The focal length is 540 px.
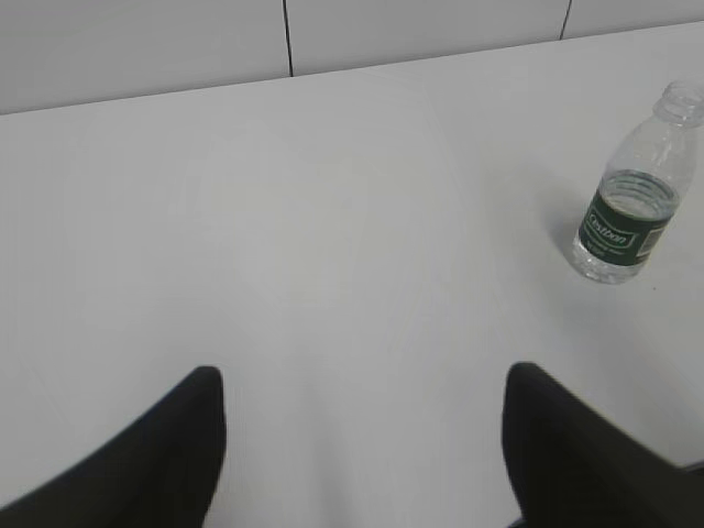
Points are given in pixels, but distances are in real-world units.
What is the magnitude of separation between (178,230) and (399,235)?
8.52 inches

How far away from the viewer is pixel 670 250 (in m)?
0.493

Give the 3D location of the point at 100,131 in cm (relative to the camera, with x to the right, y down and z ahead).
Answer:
(-30.2, -13.8, 65.5)

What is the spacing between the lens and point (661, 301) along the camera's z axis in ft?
1.481

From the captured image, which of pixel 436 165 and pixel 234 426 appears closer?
pixel 234 426

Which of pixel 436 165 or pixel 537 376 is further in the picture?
pixel 436 165

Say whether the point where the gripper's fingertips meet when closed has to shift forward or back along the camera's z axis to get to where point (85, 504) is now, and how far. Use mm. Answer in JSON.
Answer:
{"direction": "back", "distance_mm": 49}

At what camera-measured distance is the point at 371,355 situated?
427 millimetres

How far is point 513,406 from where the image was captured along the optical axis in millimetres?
112

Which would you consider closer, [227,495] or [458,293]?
[227,495]

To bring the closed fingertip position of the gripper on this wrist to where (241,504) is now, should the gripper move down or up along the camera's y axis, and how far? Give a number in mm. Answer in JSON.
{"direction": "down", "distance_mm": 132}

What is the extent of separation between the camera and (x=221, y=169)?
0.597m

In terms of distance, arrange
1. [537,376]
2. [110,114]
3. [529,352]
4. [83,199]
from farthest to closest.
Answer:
[110,114]
[83,199]
[529,352]
[537,376]

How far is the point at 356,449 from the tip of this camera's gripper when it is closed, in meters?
0.276

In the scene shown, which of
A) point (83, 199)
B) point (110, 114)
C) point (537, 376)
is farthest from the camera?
point (110, 114)

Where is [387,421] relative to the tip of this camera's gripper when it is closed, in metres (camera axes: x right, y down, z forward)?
(0.023, 0.090, 0.268)

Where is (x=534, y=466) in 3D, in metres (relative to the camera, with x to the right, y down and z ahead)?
(0.034, 0.042, 0.103)

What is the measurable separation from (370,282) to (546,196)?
0.691ft

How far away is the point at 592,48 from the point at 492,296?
488mm

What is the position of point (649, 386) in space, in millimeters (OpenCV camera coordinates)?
(216, 102, 397)

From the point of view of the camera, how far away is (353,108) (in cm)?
67.4

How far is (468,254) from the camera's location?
0.499 meters

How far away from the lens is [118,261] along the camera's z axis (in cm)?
50.6

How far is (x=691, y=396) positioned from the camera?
15.33 inches

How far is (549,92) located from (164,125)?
0.480m

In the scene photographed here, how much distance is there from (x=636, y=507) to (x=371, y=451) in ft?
1.061

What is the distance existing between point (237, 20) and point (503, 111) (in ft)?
1.092
